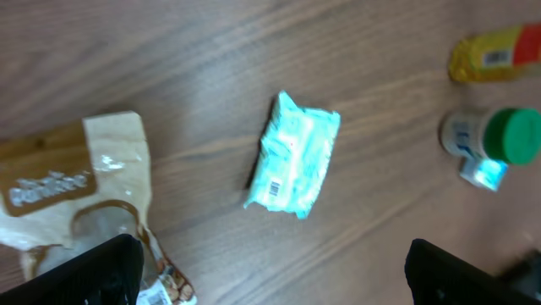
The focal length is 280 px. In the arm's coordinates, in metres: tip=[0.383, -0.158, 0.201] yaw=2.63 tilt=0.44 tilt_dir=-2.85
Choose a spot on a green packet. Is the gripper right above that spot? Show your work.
Green packet: pixel (297, 141)
Where the gripper would land: (208, 158)
Gap right in the picture ≈ 0.090 m
Gap up in the picture ≈ 0.020 m
Picture right, in the arm's axes = (cos(yaw), sin(yaw)) = (cos(2.63), sin(2.63)) = (-0.872, 0.490)
Picture up, in the arm's axes = (-sin(yaw), cos(yaw)) = (-0.490, -0.872)
Move = gap right · picture right + gap up · picture up = 0.090 · (-0.872, 0.490) + 0.020 · (-0.490, -0.872) = (-0.088, 0.027) m
Target = tip + move = (0.383, -0.158) + (-0.088, 0.027) = (0.295, -0.131) m
Distance to move = √((-0.088)² + 0.027²) = 0.092 m
Lined up (within 0.02 m)? 0.092 ≥ 0.02, so no
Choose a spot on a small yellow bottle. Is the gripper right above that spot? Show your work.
Small yellow bottle: pixel (496, 56)
Where the gripper would land: (208, 158)
Gap right in the picture ≈ 0.320 m
Gap up in the picture ≈ 0.117 m
Picture right, in the arm's axes = (cos(yaw), sin(yaw)) = (cos(2.63), sin(2.63)) = (-0.872, 0.490)
Picture up, in the arm's axes = (-sin(yaw), cos(yaw)) = (-0.490, -0.872)
Move = gap right · picture right + gap up · picture up = 0.320 · (-0.872, 0.490) + 0.117 · (-0.490, -0.872) = (-0.336, 0.055) m
Target = tip + move = (0.383, -0.158) + (-0.336, 0.055) = (0.047, -0.103) m
Distance to move = √((-0.336)² + 0.055²) = 0.340 m
Lined up (within 0.02 m)? 0.340 ≥ 0.02, so no
